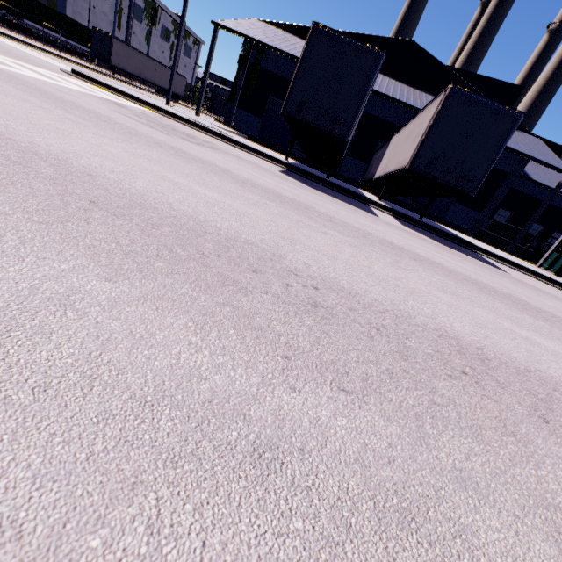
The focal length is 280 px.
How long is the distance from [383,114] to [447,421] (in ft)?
87.3

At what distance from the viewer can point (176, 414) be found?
3.33ft

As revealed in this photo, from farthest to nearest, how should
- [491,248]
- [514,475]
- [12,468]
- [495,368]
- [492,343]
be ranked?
[491,248] > [492,343] > [495,368] > [514,475] > [12,468]

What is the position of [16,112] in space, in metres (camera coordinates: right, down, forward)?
(-3.51, -2.23, 3.72)

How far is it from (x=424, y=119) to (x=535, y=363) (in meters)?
10.8

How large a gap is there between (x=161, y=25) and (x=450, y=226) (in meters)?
74.9

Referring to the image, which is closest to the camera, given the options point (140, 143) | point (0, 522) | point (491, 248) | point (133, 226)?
point (0, 522)

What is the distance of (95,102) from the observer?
7.74 m

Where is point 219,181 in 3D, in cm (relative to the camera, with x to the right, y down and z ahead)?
(-106, -171, 482)

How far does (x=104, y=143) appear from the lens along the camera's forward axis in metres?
4.09

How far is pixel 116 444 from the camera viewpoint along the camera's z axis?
0.86 meters

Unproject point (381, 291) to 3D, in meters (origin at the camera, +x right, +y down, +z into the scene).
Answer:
(1.09, 0.11, 3.04)

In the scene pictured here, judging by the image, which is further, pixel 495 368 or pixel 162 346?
pixel 495 368

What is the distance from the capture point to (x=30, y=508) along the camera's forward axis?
676 mm

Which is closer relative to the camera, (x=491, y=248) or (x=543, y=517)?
(x=543, y=517)

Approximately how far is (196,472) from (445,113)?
12.2 metres

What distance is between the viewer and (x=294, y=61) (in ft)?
74.2

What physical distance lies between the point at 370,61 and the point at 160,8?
250 ft

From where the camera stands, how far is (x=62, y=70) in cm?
1269

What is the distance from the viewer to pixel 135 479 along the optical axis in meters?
0.80

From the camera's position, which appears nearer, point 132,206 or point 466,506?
point 466,506

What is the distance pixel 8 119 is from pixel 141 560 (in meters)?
4.69

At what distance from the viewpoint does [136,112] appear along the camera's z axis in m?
9.42
